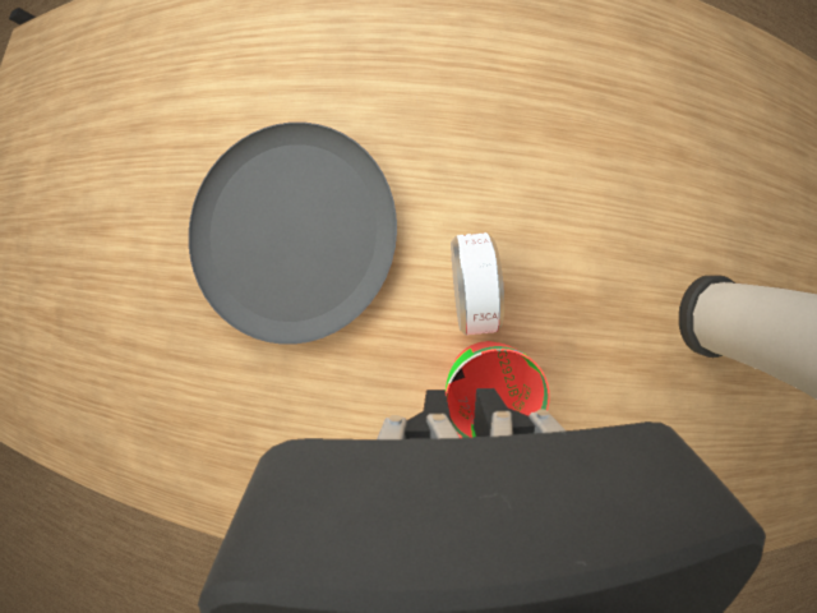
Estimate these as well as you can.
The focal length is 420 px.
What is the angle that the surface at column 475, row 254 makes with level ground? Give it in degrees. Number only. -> 35
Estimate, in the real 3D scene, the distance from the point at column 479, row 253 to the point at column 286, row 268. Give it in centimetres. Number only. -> 20
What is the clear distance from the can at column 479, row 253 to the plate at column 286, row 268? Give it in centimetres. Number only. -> 5
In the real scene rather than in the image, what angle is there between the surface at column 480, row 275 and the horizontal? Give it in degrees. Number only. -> 11
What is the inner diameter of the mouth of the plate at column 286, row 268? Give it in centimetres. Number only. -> 22
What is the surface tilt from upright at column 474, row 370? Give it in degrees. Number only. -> 90
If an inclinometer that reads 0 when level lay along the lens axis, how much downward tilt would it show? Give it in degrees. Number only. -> 84
